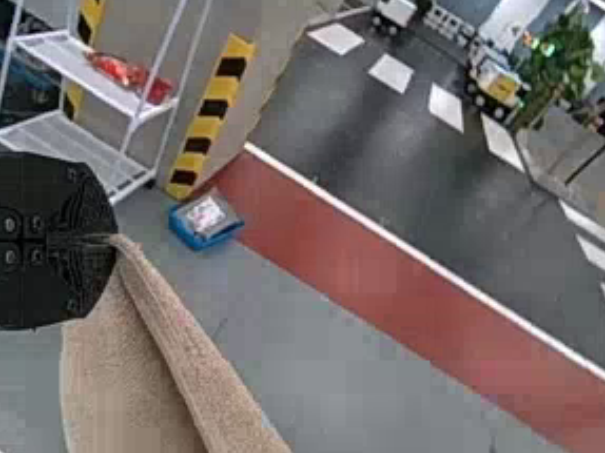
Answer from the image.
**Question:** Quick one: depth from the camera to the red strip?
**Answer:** Approx. 2.44 m.

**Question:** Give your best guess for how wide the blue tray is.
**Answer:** Approx. 0.28 m.

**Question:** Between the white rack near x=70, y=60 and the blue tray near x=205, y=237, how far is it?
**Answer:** Approx. 0.86 m.

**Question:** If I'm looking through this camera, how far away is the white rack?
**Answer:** Approx. 1.73 m.

